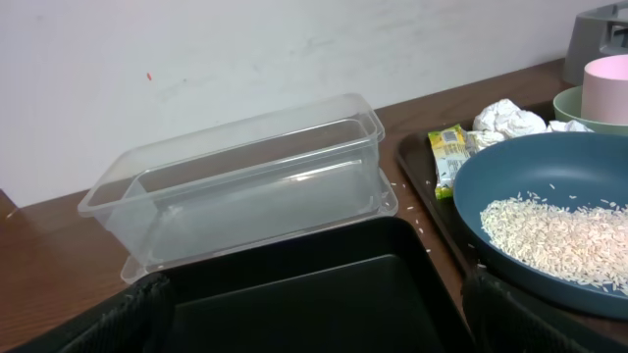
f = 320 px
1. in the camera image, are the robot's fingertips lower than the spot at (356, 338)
No
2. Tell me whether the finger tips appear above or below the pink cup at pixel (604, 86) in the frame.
Below
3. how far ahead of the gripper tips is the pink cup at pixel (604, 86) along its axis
25.8 cm
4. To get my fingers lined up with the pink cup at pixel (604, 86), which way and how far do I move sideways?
Right: 29.3 cm
